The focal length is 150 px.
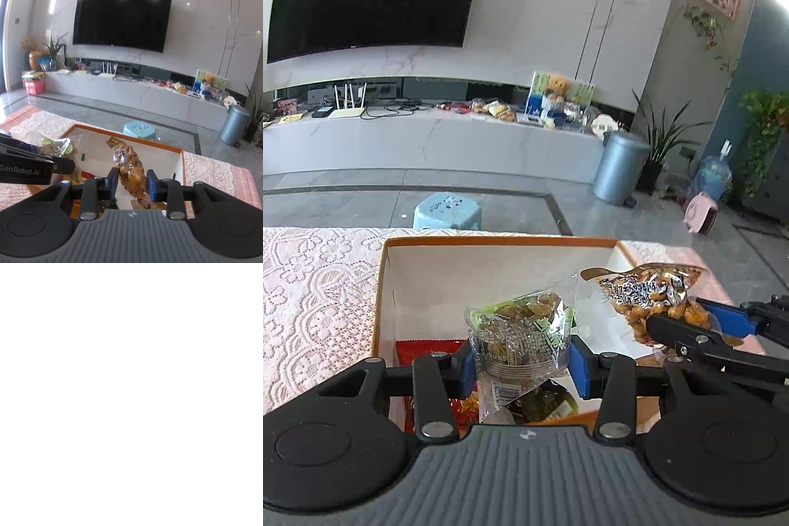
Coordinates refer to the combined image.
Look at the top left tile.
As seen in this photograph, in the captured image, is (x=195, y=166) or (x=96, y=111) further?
(x=96, y=111)

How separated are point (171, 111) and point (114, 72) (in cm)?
86.3

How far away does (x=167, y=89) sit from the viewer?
163.0cm

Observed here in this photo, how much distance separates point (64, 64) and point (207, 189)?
2331 millimetres

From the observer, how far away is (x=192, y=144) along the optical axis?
4.399 ft

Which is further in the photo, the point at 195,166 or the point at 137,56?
the point at 137,56

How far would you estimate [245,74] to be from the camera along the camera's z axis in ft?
4.550

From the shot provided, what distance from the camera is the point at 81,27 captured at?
5.115 feet

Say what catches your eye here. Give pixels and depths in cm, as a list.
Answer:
- long TV bench [135, 92]: 169.6 cm
- box [181, 160]: 34.2 cm

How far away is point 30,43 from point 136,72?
186.5 cm

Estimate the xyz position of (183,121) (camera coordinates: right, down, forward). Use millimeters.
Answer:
(608, -124, 1695)

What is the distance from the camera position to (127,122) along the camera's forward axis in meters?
1.515

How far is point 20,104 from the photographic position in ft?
5.373

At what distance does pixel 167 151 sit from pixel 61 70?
213.1 centimetres

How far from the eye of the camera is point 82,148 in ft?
0.623

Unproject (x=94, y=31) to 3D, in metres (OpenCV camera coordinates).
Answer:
(-0.463, -1.265, 1.563)

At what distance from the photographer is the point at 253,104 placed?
1478 millimetres

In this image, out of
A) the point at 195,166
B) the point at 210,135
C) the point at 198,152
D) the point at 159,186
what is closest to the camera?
the point at 159,186
